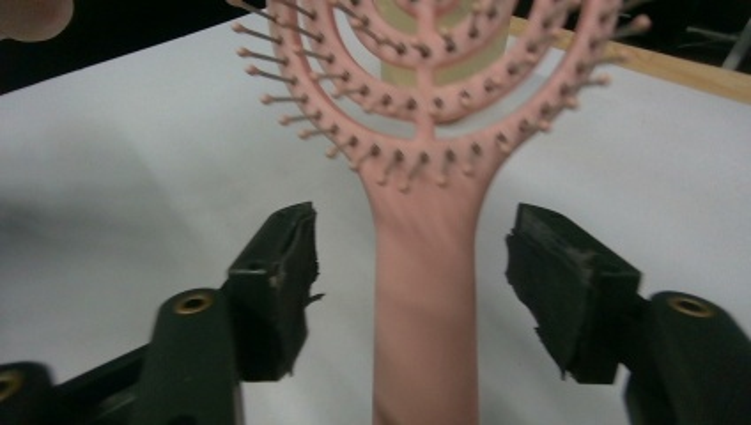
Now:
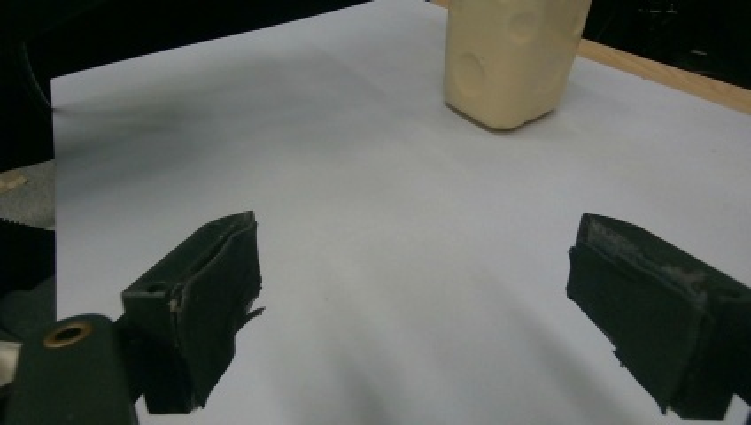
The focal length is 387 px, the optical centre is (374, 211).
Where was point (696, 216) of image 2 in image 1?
[635, 188]
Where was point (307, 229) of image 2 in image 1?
hidden
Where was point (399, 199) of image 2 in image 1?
[350, 206]
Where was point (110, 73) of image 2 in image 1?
[21, 100]
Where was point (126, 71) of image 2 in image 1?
[40, 97]
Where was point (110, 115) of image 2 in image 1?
[26, 150]
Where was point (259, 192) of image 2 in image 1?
[203, 217]
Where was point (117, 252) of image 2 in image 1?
[51, 305]
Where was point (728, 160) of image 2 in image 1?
[657, 128]
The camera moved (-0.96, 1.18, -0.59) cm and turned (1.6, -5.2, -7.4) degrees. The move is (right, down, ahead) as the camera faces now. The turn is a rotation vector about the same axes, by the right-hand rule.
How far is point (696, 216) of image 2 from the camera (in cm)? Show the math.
Match in image 1: (635, 188)
Lens distortion: small
Corrected for the turn = (635, 188) rotated by (-1.6, 5.2, 7.4) degrees = (690, 236)
Disparity in y = 236 - 216 = 20 px
Pixels from centre = 236 - 211 = 25 px
Depth = (focal length * move down - pixels from centre * move ahead) / disparity = (387 * 1.18 - 25 * (-0.59)) / 20 = (456.66 - (-14.75)) / 20 = 471.41 / 20 = 23.6 cm
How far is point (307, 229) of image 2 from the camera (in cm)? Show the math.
Match in image 1: hidden, so can't triangulate
Estimated depth: about 24.7 cm
